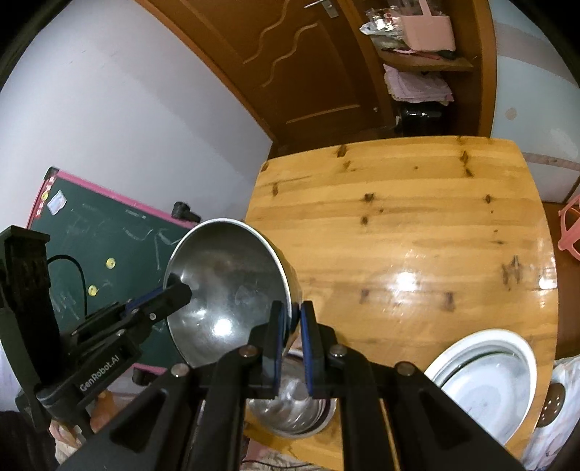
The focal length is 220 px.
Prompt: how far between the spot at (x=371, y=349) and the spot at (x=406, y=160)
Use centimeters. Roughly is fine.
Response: 36 centimetres

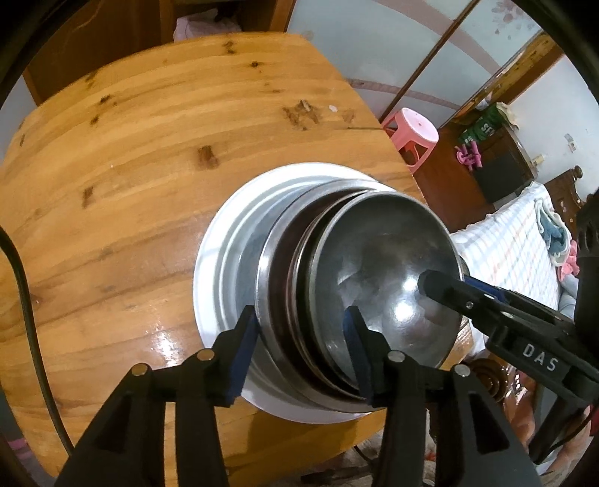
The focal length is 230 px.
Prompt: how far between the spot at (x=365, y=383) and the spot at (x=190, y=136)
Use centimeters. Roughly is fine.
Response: 27 centimetres

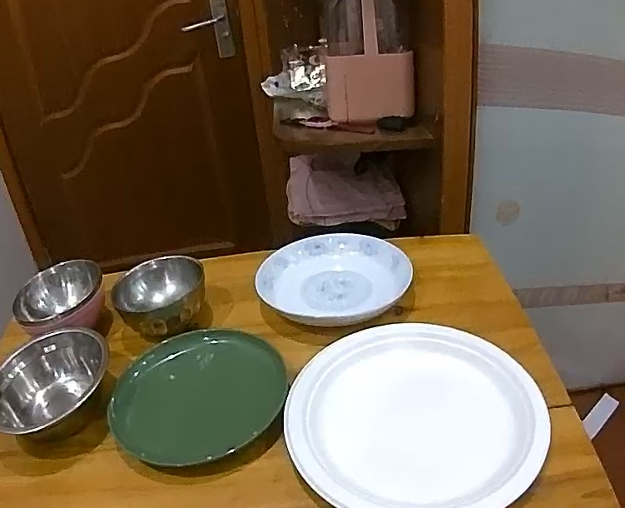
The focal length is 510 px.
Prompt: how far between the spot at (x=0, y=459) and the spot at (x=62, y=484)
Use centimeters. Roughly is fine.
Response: 10 centimetres

